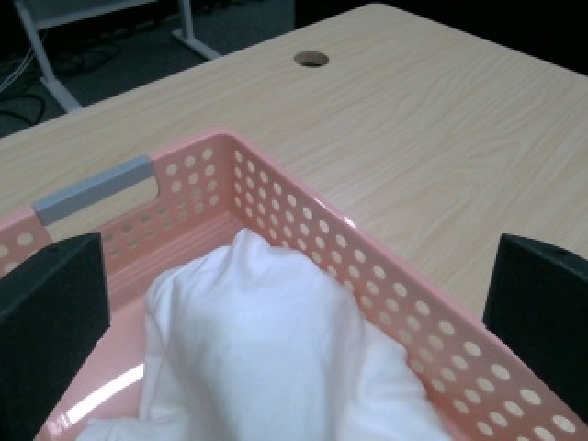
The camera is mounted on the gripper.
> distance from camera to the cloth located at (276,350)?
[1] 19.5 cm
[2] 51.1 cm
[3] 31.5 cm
[1]
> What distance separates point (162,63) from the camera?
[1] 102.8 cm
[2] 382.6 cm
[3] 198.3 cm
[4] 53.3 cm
[3]
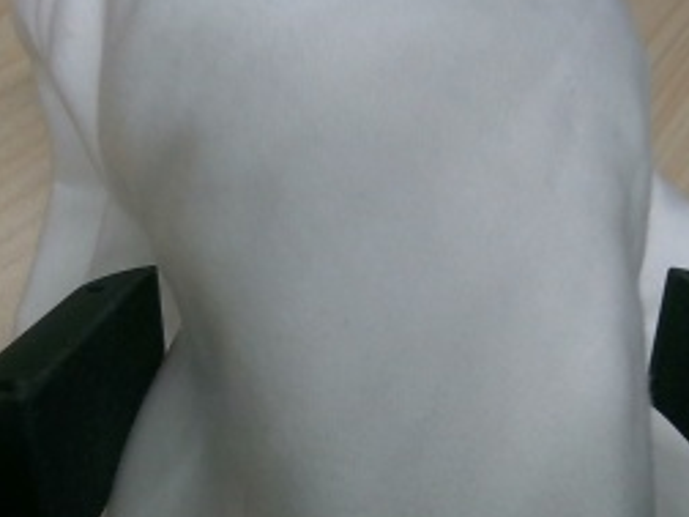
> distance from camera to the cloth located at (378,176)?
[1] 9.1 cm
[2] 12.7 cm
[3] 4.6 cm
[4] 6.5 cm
[4]
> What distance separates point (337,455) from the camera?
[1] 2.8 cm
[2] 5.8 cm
[2]
